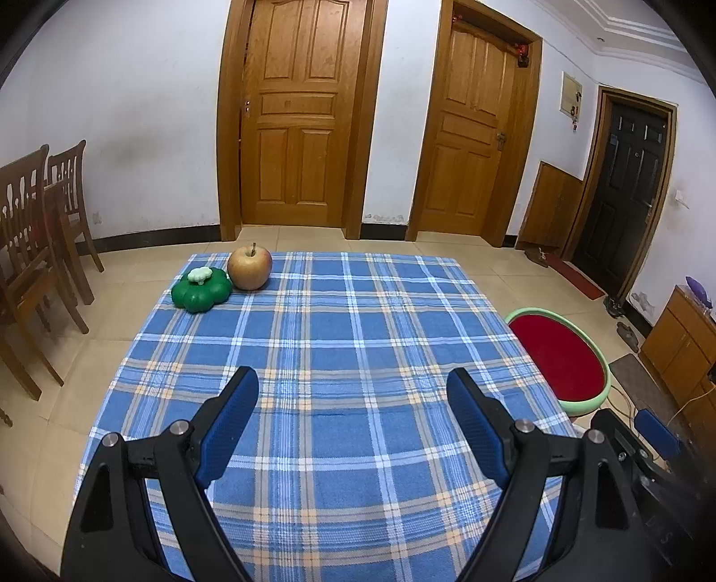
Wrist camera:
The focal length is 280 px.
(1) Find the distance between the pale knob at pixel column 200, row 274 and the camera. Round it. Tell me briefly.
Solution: Roughly 35 centimetres.
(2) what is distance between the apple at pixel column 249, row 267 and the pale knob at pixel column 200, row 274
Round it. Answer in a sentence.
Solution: I get 8 centimetres.
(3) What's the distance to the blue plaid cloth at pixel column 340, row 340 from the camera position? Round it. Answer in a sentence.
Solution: It's 33 centimetres away.
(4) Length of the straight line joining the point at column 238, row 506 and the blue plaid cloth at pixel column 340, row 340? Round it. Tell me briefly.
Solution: About 22 centimetres, straight-line.
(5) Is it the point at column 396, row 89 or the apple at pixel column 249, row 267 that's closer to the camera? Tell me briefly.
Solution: Going with the apple at pixel column 249, row 267.
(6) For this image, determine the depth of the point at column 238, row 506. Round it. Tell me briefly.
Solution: Close to 15 centimetres.
